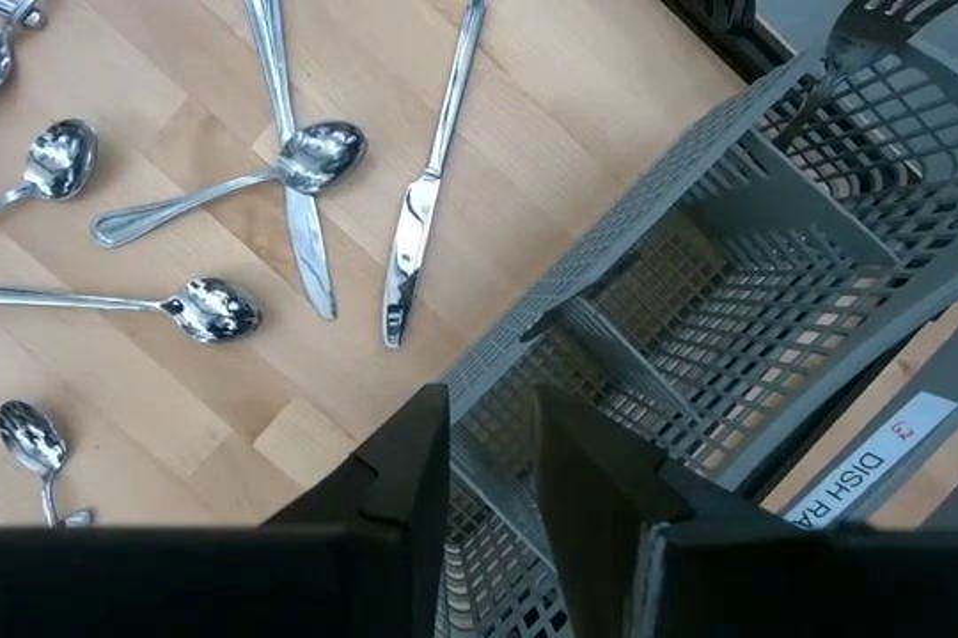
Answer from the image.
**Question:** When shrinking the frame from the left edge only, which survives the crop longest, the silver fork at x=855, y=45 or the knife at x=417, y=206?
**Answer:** the silver fork

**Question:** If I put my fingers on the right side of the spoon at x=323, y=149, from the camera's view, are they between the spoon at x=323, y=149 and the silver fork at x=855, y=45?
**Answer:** yes

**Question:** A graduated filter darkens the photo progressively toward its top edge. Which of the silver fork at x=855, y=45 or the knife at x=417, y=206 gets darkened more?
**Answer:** the silver fork

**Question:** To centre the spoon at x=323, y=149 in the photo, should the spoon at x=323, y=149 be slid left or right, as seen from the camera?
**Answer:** right

